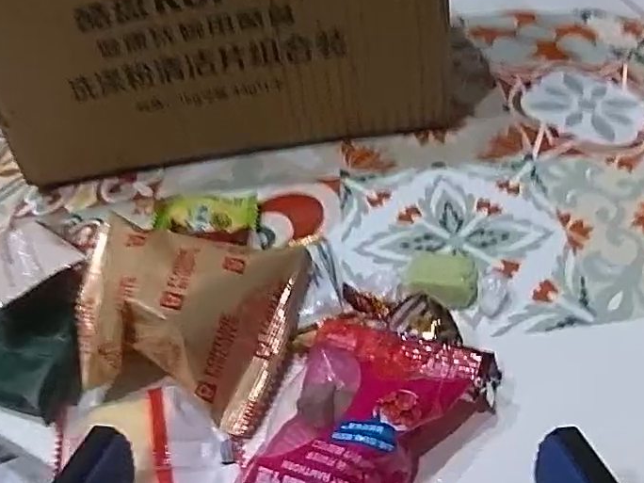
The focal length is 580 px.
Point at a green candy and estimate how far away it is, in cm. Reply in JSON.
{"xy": [444, 281], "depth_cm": 20.3}
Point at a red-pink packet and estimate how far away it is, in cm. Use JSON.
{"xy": [355, 450], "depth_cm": 14.4}
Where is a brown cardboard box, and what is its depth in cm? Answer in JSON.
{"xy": [204, 17], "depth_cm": 23.3}
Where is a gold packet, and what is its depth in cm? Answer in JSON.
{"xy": [195, 318], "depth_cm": 17.4}
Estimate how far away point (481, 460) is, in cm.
16.5
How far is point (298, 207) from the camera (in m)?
0.257
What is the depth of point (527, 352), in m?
0.189
